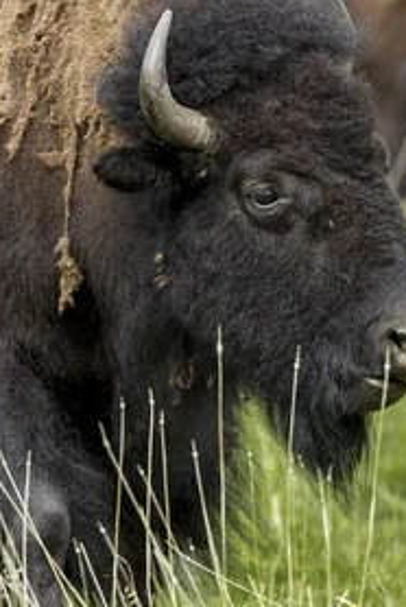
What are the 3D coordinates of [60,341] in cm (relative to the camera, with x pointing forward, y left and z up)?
(988, 29, -8)

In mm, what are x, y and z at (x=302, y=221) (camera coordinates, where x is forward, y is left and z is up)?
(9547, -193, 159)

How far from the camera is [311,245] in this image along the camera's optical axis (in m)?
9.52

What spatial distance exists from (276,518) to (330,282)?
222 cm

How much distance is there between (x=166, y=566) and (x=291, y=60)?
3.73ft

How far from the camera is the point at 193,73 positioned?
377 inches

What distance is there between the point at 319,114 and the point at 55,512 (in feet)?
3.09

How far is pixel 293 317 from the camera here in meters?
9.57

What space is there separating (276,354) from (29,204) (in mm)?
617

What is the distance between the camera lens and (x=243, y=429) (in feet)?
34.6

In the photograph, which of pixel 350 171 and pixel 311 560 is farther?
pixel 311 560

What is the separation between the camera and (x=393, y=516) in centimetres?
1260

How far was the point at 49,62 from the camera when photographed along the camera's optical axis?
10.1m

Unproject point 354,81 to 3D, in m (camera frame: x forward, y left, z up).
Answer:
(9.69, -0.30, 0.44)

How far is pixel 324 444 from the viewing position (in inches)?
391

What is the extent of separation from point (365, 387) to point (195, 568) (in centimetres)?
119

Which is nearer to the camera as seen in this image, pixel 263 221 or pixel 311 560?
pixel 263 221

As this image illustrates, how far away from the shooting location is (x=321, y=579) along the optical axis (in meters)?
11.7

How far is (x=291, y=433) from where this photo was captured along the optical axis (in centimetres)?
986

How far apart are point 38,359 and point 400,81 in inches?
331
